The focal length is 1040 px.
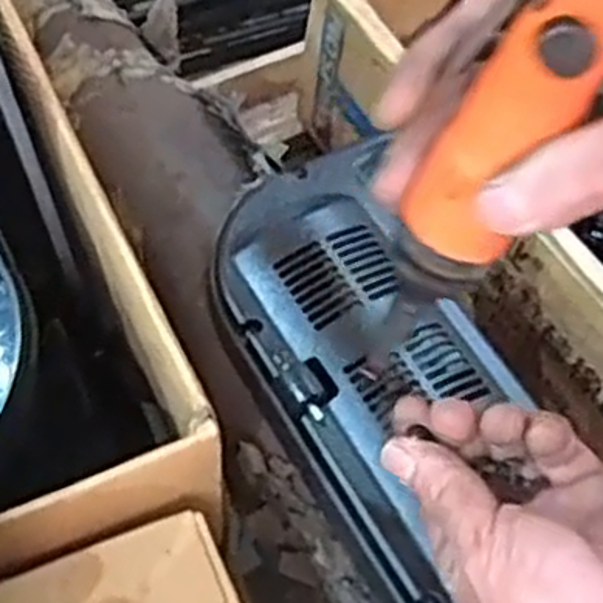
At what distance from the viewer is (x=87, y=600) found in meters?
0.460

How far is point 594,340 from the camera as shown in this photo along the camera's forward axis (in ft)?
2.221

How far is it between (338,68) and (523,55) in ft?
1.560

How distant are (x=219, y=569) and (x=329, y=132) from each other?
0.485m

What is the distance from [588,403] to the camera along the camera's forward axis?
2.375 ft

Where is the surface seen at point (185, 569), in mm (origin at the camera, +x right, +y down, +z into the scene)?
(-52, 117, 471)

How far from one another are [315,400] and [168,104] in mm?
264

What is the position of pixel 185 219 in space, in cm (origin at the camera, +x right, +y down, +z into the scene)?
(-7.2, -5.1, 64.1)

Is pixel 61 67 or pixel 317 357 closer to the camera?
pixel 317 357

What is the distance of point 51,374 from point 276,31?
48.81 inches

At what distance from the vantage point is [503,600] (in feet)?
1.362

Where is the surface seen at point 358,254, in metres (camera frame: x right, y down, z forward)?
(0.031, -0.026, 0.569)

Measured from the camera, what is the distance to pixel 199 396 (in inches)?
19.17

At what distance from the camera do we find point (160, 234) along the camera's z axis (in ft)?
2.104

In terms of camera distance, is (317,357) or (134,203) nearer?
(317,357)

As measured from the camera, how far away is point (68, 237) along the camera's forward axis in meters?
0.591

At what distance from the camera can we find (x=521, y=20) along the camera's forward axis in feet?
1.090

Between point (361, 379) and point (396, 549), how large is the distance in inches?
3.30

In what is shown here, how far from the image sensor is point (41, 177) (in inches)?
22.64

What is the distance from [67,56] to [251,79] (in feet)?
1.050

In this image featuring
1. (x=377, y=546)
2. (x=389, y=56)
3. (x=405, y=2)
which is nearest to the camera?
(x=377, y=546)

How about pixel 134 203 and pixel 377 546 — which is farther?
pixel 134 203

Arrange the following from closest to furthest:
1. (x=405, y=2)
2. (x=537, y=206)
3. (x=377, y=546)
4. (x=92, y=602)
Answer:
(x=537, y=206), (x=92, y=602), (x=377, y=546), (x=405, y=2)
